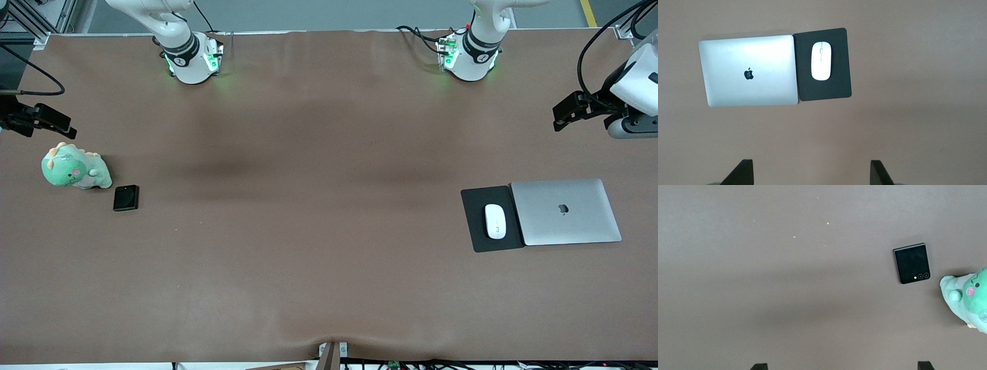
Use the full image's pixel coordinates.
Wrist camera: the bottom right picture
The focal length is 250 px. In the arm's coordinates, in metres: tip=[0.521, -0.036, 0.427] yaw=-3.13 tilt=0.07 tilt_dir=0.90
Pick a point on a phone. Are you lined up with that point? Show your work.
Phone: at (912, 264)
Spot straight below the gripper: (861, 269)
Gap right in the picture ~ 0.115 m
Gap up in the picture ~ 0.012 m
Picture right, in the arm's axes = (cos(yaw), sin(yaw)) = (cos(-3.13), sin(-3.13)) = (-1.000, -0.012)
Picture up, in the arm's axes = (-sin(yaw), cos(yaw)) = (0.012, -1.000)
Move = gap right * picture right + gap up * picture up = 0.115 * (-1.000, -0.012) + 0.012 * (0.012, -1.000) = (-0.115, -0.013) m
Goal = tip + move = (0.521, -0.036) + (-0.115, -0.013) = (0.406, -0.049) m
Length of the move = sqrt((-0.115)**2 + (-0.013)**2) = 0.116 m
Lined up (within 0.02 m)? 0.116 >= 0.02, so no
